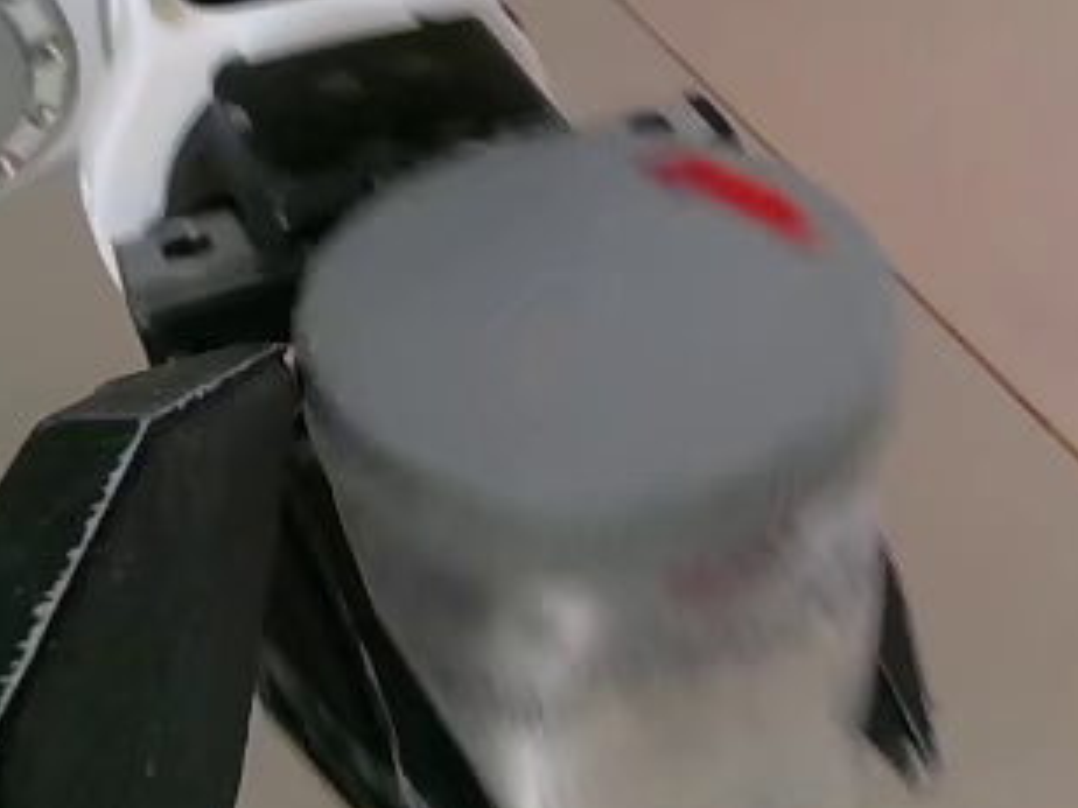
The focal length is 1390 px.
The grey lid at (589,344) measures 4.5 centimeters across.
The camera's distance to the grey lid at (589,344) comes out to 10.5 centimeters.
